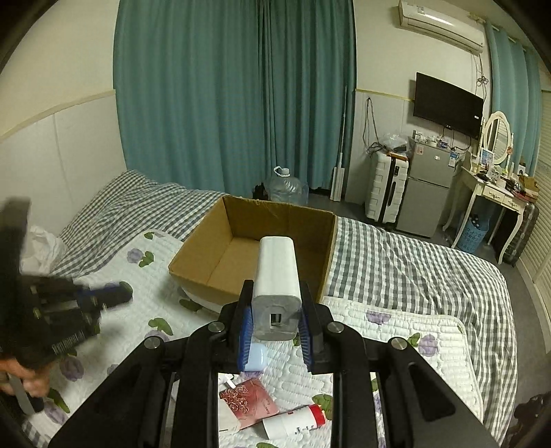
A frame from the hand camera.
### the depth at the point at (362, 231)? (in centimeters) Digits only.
48.8

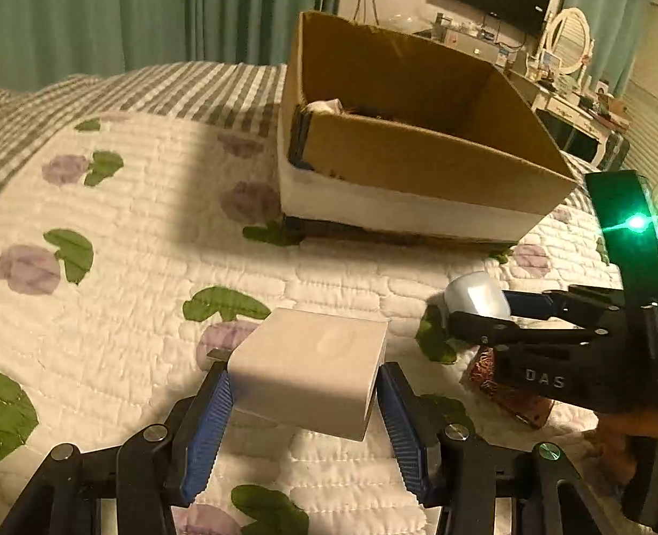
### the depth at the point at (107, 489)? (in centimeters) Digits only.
5.4

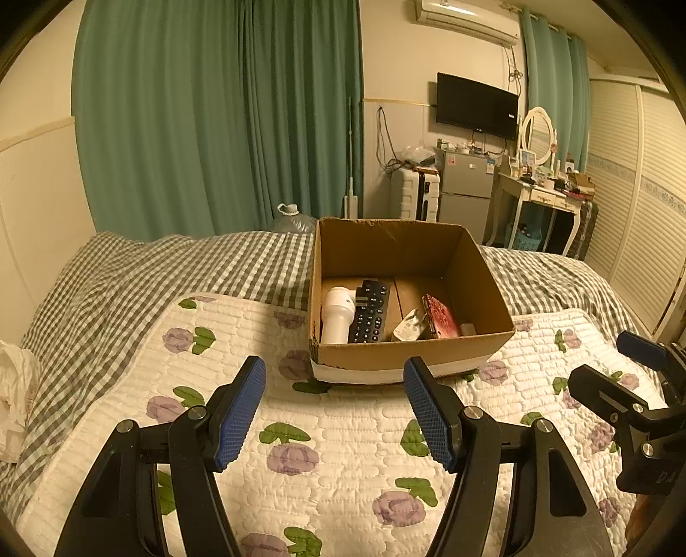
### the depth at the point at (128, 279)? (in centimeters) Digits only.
41.9

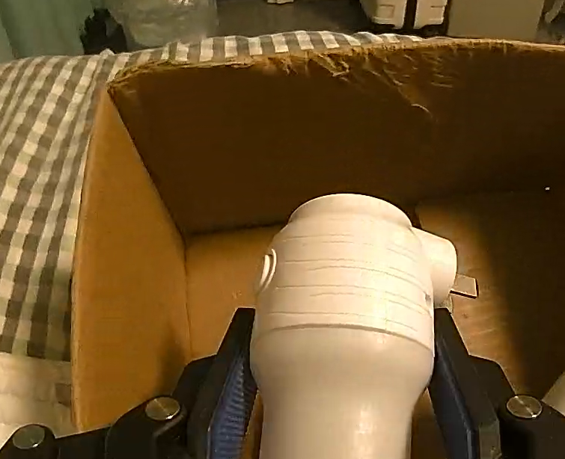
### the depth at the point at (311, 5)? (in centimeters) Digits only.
183.4

